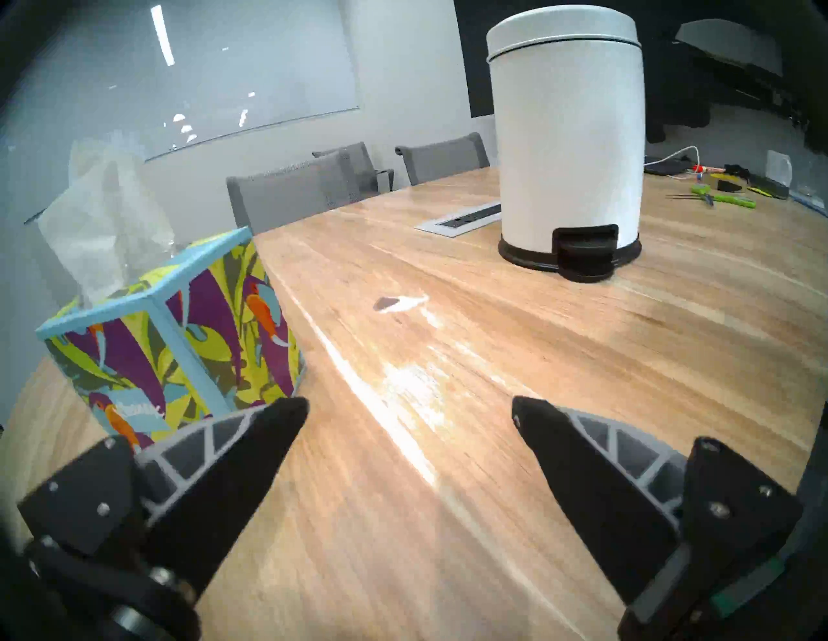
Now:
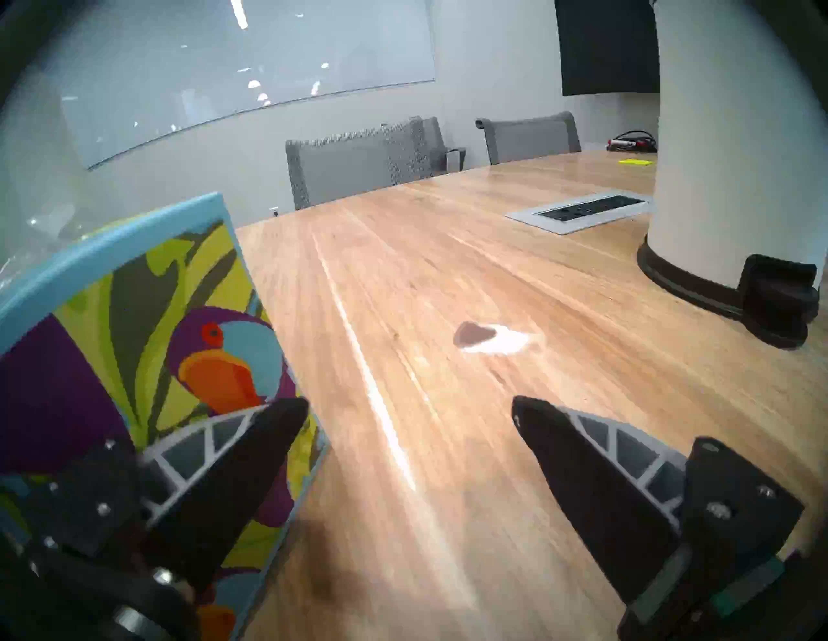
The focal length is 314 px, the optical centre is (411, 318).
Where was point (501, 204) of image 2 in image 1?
[413, 219]
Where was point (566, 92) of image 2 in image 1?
[473, 114]
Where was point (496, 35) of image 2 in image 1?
[410, 64]
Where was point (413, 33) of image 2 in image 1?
[335, 64]
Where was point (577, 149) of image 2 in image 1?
[486, 164]
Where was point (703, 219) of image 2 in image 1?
[524, 212]
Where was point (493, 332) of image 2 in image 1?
[397, 300]
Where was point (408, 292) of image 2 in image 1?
[343, 285]
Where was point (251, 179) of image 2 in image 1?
[188, 214]
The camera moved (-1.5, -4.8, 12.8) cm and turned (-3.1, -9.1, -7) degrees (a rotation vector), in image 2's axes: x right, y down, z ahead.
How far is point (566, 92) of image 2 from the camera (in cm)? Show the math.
In image 1: (473, 114)
Lens distortion: too large to triangulate
Estimated depth ≈ 116.3 cm
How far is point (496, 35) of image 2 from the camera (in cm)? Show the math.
In image 1: (410, 64)
Lens distortion: too large to triangulate
Estimated depth ≈ 153.2 cm
